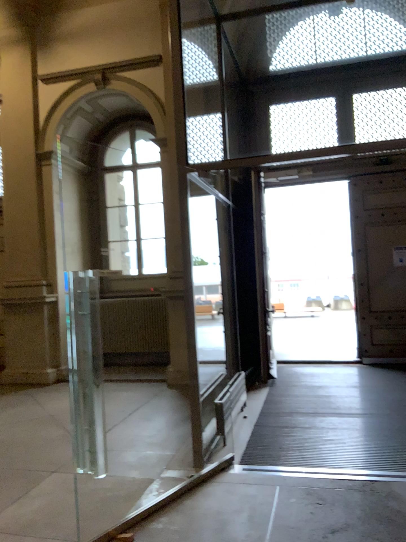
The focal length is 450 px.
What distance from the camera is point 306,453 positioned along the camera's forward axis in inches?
142

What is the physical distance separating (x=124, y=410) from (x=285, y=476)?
2236 mm

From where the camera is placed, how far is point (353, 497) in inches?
113

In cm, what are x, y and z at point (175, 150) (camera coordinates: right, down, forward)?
(-22, -93, 356)

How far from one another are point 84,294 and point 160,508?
1.46 metres

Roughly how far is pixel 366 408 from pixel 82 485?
286cm

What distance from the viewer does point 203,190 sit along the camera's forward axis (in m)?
3.71

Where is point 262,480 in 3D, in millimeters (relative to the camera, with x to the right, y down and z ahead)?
(409, 1478, 3180)

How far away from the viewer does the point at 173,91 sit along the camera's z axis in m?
3.56

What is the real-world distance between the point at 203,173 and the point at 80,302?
1553 mm

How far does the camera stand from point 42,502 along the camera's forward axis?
3049mm

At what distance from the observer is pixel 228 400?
16.0 feet

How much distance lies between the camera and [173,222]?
11.8ft

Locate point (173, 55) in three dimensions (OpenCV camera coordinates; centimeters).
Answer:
(-24, -168, 356)

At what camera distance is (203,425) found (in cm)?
427

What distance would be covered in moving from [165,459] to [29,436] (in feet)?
4.95

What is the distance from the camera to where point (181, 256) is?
3.59 meters
